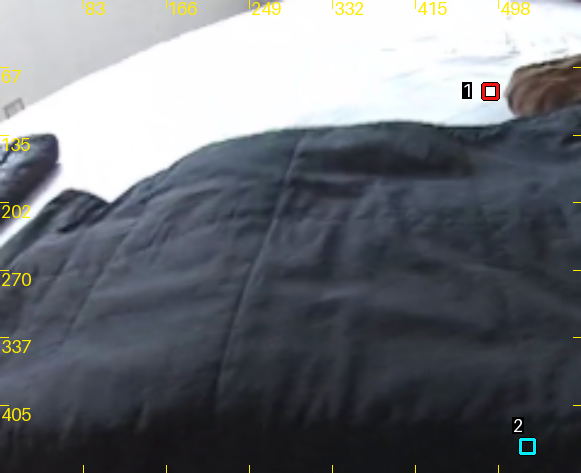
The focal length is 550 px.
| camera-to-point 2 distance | 21.0cm. |
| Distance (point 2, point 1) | 57.1cm. |
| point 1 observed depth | 68.1cm. |
